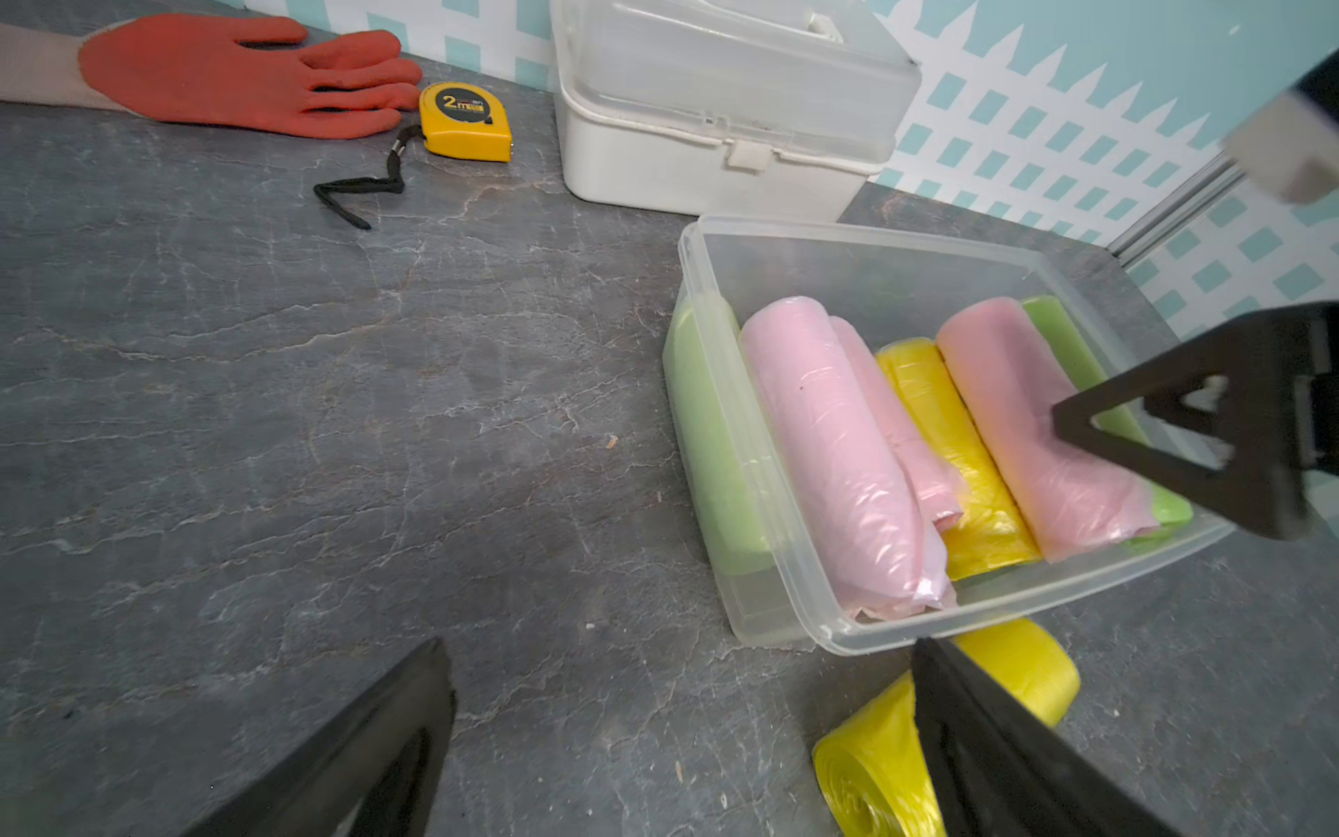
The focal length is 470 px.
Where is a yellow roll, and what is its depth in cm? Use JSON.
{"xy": [987, 542], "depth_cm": 24.7}
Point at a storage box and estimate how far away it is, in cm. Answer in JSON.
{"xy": [890, 280], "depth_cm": 31.6}
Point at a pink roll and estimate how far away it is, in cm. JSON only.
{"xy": [1085, 507], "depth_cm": 22.5}
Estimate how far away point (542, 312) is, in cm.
29.4
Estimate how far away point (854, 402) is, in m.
0.206
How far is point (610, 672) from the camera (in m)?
0.206
